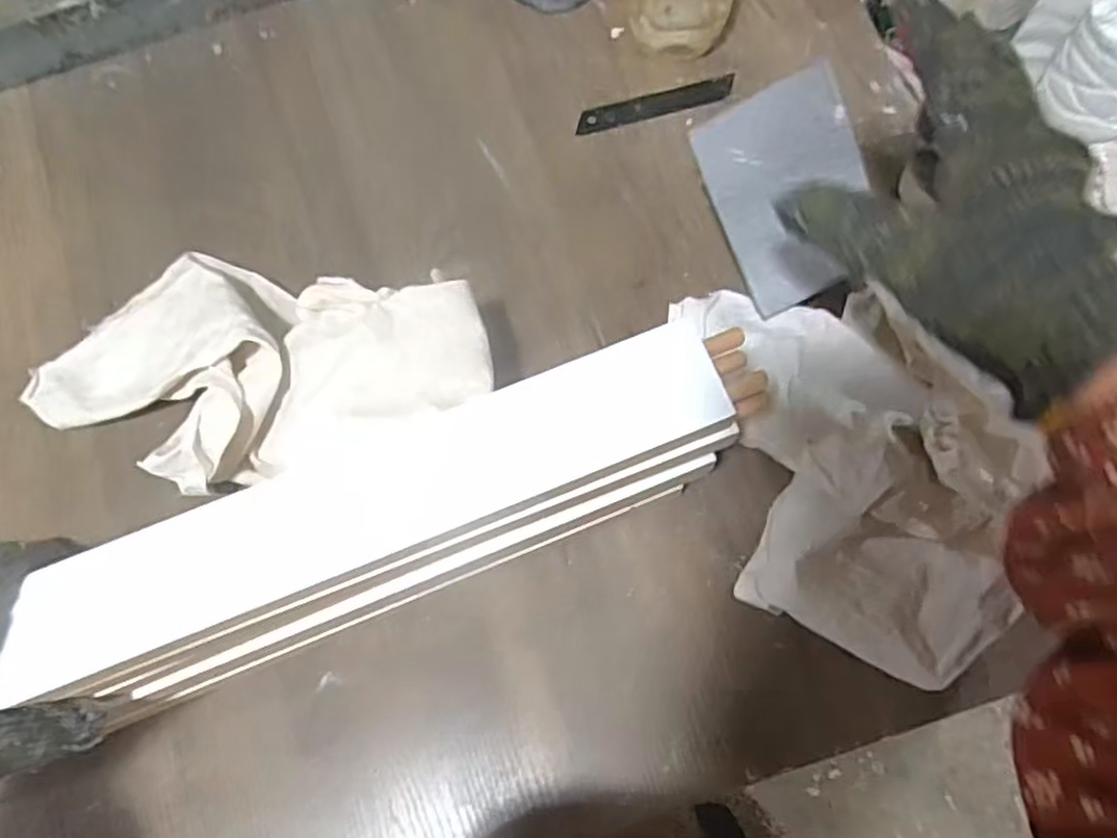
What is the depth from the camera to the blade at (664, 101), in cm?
44.1
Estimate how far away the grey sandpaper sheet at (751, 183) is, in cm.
36.0
